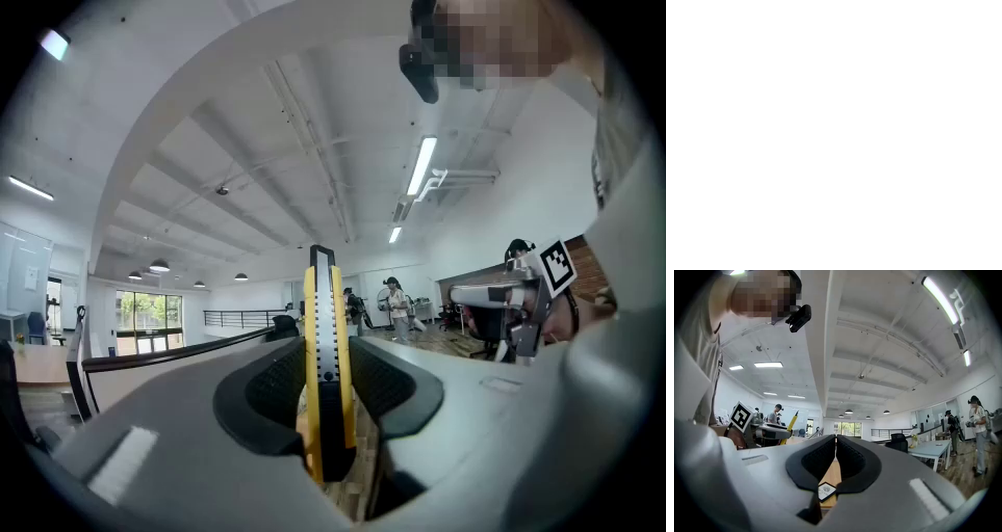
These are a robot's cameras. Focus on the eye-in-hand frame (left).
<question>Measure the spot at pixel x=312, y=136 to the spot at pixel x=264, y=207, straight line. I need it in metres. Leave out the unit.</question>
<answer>2.717</answer>
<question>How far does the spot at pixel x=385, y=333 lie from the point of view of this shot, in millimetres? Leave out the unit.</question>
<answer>4747</answer>
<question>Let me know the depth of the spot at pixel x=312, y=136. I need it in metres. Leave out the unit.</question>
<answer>1.748</answer>
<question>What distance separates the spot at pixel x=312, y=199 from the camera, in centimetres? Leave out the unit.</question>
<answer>375.6</answer>
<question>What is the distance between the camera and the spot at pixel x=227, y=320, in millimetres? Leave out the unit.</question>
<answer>5491</answer>
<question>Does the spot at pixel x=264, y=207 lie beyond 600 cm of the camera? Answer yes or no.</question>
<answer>no</answer>
